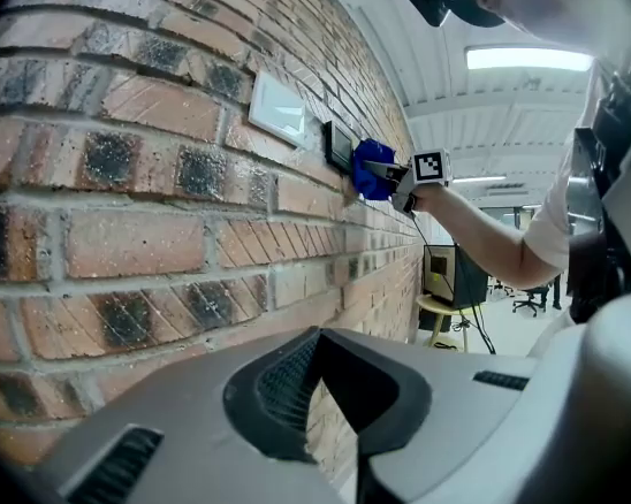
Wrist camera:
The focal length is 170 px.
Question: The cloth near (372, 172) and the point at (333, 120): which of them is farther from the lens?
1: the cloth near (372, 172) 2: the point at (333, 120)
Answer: 1

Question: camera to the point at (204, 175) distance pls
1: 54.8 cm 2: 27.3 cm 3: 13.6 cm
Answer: 3

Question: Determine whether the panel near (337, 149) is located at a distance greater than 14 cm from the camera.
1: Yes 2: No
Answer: 1

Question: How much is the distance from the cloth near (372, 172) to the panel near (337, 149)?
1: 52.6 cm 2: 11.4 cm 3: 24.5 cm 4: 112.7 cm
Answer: 2

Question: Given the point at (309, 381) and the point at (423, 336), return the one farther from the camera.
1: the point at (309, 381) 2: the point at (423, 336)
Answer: 2

